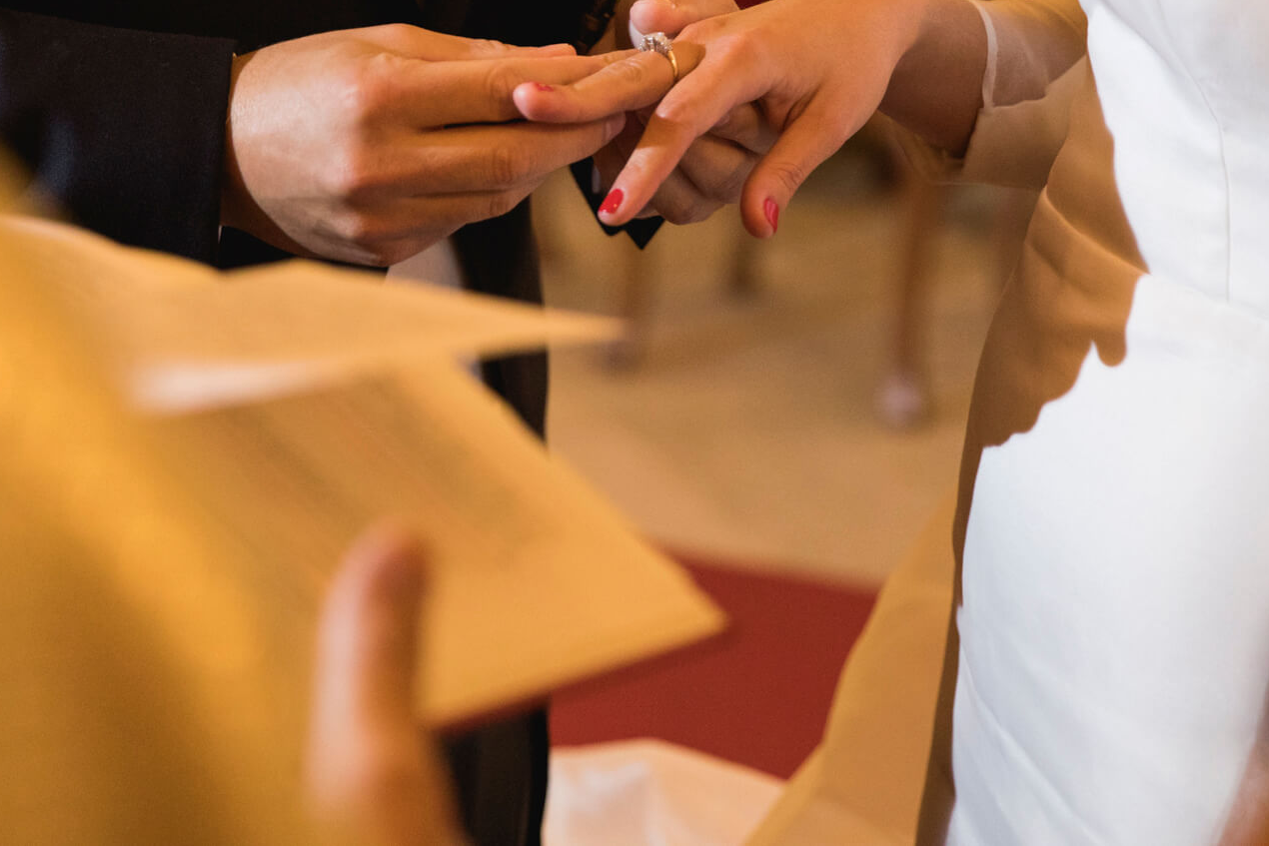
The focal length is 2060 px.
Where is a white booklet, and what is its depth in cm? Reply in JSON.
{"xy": [385, 446], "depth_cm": 66.4}
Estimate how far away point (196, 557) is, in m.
0.594
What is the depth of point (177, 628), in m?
0.588
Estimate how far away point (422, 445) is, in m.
0.668
